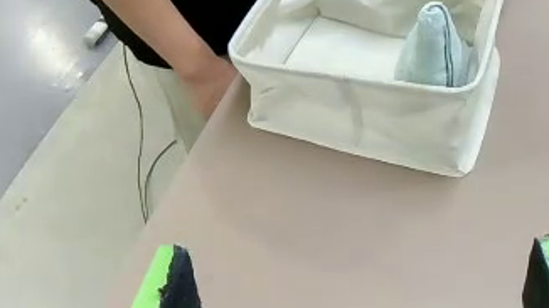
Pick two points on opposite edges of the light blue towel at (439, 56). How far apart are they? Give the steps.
Actual span ≈ 6.8 cm
Edges: (430, 84), (452, 21)
Span in the image = sqrt((452 - 430)^2 + (84 - 21)^2) = 67 px
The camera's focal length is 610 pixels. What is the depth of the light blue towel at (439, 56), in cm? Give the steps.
Distance from the camera = focal length * actual span / span in the image = 610 * 6.8 / 67 = 61.9 cm
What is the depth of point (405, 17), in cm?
79.5
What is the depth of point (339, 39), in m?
0.826
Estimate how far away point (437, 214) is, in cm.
64.9
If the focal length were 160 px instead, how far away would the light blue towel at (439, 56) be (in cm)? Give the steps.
Distance from the camera = focal length * actual span / span in the image = 160 * 6.8 / 67 = 16.2 cm
